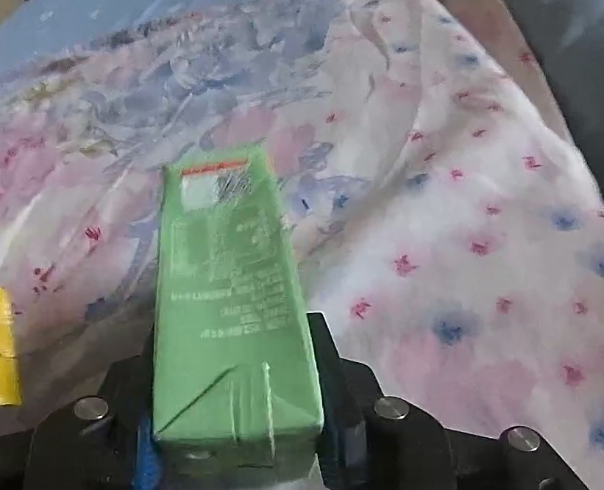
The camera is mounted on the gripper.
Prompt: What margin of depth does the surface at [193, 239] have over the surface at [482, 455] in centimetres?
Response: 4.0 centimetres.

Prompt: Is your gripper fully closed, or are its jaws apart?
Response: jaws apart, around an object

Prompt: Using depth, how far is the green drink carton at [226, 290] from the surface at [193, 239] in centimetres?
Response: 2.0 centimetres.

Prompt: What is the distance between the camera and the green drink carton at [226, 290] in centimetres?
Response: 10.3 centimetres.

Prompt: How much distance lies between the surface at [460, 137] and the surface at [161, 457], point to point in centimetres?
Response: 15.2 centimetres.

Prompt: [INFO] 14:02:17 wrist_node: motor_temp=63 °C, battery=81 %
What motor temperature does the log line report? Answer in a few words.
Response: 63 °C

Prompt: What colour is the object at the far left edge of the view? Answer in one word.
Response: yellow

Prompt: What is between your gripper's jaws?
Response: a green carton

